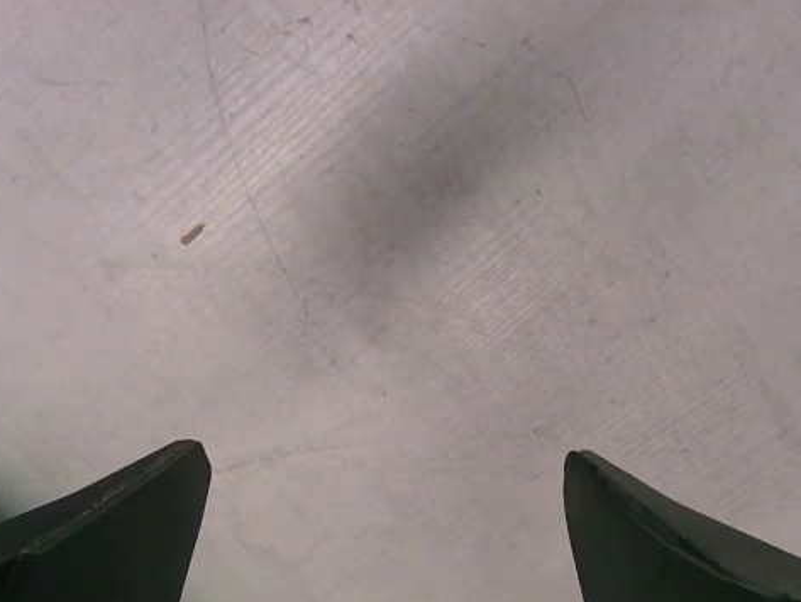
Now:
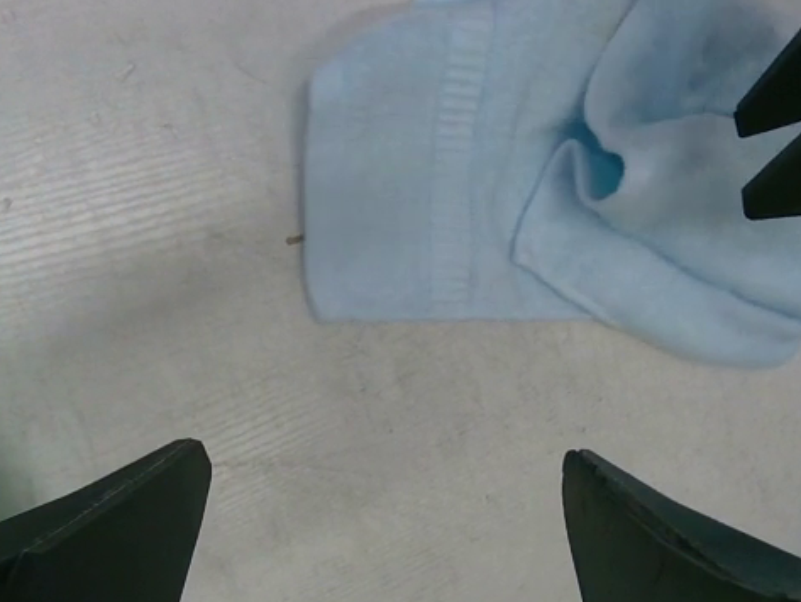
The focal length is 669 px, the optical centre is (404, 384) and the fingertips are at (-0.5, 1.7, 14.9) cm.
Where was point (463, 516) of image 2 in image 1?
[509, 457]
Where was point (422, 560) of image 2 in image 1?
[475, 510]
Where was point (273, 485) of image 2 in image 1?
[281, 476]
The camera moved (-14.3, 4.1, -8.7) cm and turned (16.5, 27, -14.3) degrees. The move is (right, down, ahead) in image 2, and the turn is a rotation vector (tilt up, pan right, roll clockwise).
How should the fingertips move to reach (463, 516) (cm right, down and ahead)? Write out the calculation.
Same point in image 1: (509, 457)
Lens distortion: small
Without the rotation = (509, 457) rotated by (-16.5, -27, 14.3) degrees = (130, 659)
Shift in x = 130 - 463 = -333 px
Pixels from centre = 130 - 404 = -274 px
Depth = (focal length * move right - pixels from centre * move ahead) / shift = (669 * (-14.3) - (-274) * (-8.7)) / (-333) = (-9566.7 - 2383.8) / (-333) = -11950.5 / (-333) = 35.9 cm
Right of the camera = (x - centre x) * depth / focal length = (463 - 404) * 35.9 / 669 = 3.2 cm
Down from the camera = (y - centre y) * depth / focal length = (516 - 384) * 35.9 / 669 = 7.1 cm
From the fingertips = (right, down, depth) - fingertips = (3.2, 7.1, 35.9) - (-0.5, 1.7, 14.9) = (3.7, 5.4, 21.0) cm
Between the fingers? no
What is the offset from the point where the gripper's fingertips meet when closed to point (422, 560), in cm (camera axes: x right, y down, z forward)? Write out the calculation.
Same point in image 1: (475, 510)
Lens distortion: small
Without the rotation = (475, 510) rotated by (-16.5, -27, 14.3) degrees = (69, 722)
Shift in x = 69 - 422 = -353 px
Pixels from centre = 69 - 404 = -335 px
Depth = (focal length * move right - pixels from centre * move ahead) / shift = (669 * (-14.3) - (-335) * (-8.7)) / (-353) = (-9566.7 - 2914.5) / (-353) = -12481.2 / (-353) = 35.4 cm
Right of the camera = (x - centre x) * depth / focal length = (422 - 404) * 35.4 / 669 = 1.0 cm
Down from the camera = (y - centre y) * depth / focal length = (560 - 384) * 35.4 / 669 = 9.3 cm
From the fingertips = (right, down, depth) - fingertips = (1.0, 9.3, 35.4) - (-0.5, 1.7, 14.9) = (1.5, 7.6, 20.5) cm
Between the fingers? no
